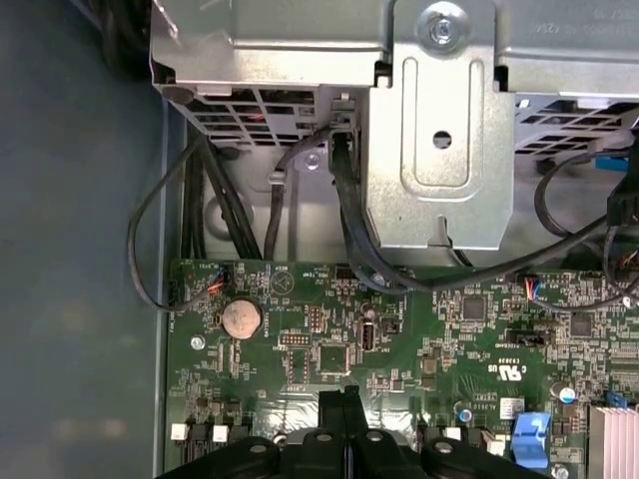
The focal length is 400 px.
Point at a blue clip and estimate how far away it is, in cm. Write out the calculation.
Position in the image: (531, 426)
Edge pixels: (511, 439), (545, 440)
Size in the image = √((545 - 511)² + (440 - 439)²) = 34 px
Actual size ≈ 1.8 cm
Distance = focal length · actual size / size in the image = 400 · 1.8 / 34 = 21.2 cm
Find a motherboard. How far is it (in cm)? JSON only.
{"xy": [455, 363], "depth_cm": 21.0}
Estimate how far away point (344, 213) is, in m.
0.142
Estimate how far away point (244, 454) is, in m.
0.096
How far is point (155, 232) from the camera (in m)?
0.197
